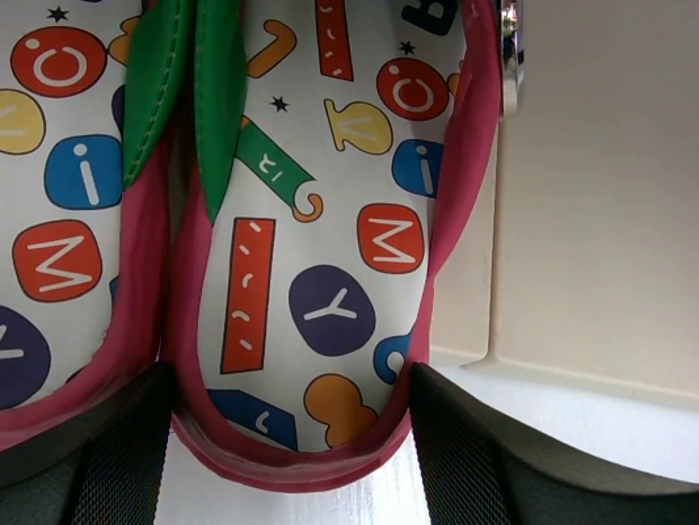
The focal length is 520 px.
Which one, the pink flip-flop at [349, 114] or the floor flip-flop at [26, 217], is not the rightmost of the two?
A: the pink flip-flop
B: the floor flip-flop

B

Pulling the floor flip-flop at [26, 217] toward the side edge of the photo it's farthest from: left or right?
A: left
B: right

B

